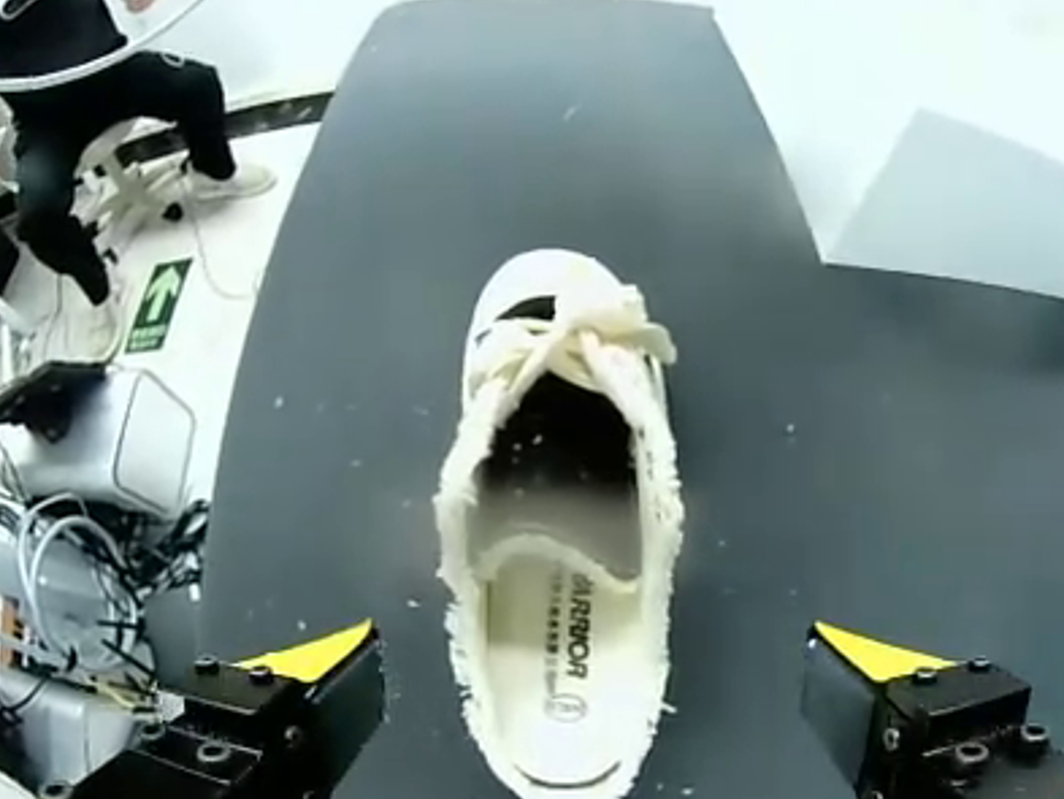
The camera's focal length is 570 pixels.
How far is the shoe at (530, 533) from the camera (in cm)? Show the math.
Physical span: about 8.1 cm
Opposite edges: (439, 533), (680, 533)
Span in pixels = 680 - 439 = 241 px
Depth = focal length * physical span / span in pixels = 570 * 8.1 / 241 = 19.2 cm
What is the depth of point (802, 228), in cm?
36.9
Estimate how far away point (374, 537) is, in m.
0.261
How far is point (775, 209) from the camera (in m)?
0.373
